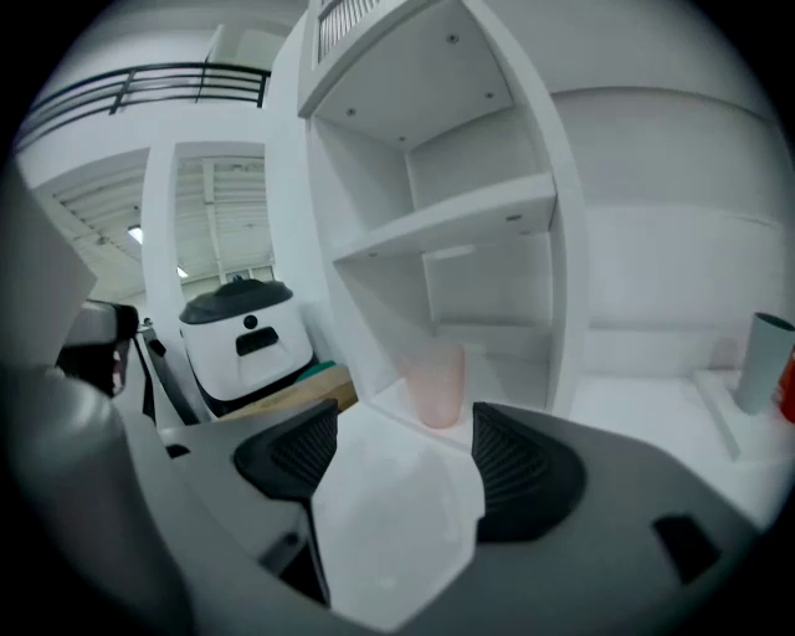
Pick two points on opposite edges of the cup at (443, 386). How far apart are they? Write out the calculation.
Real span ≈ 7.4 cm
Edge pixels: (406, 386), (465, 386)
Apparent span = 465 − 406 = 59 px
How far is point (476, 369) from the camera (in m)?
0.340
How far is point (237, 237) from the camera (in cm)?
276.4
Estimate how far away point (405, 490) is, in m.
0.155
